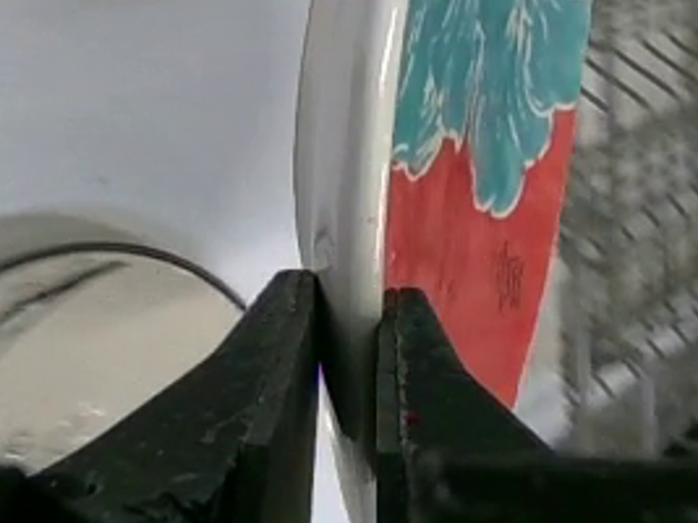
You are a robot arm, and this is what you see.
What's the distance from my viewpoint to point (377, 155)? Answer: 12.9 cm
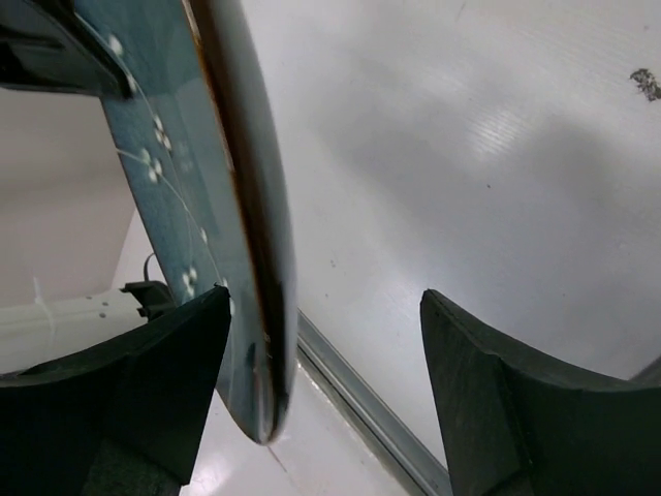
What's the distance from my viewpoint to point (469, 415)? Answer: 9.2 cm
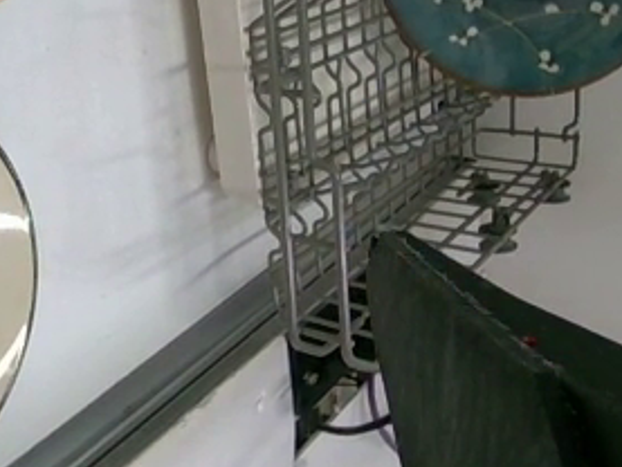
What's the distance from my viewpoint to point (364, 230)? Answer: 72.1 cm
